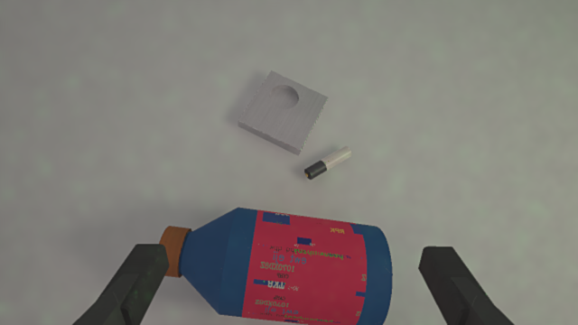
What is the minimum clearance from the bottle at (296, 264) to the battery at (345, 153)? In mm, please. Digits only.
44
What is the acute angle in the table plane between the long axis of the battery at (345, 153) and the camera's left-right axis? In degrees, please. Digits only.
33
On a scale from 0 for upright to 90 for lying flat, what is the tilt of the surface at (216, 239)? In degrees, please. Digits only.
51
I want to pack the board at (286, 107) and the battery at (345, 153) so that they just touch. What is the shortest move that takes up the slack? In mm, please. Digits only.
14
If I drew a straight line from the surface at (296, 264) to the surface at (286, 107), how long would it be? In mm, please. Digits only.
153
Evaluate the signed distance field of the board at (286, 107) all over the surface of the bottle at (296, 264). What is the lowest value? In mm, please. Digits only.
64
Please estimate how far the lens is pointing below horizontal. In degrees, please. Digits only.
66
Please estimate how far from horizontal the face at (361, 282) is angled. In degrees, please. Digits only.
12
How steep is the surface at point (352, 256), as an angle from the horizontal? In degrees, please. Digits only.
11
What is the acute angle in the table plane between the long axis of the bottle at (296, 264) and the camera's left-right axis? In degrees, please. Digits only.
6
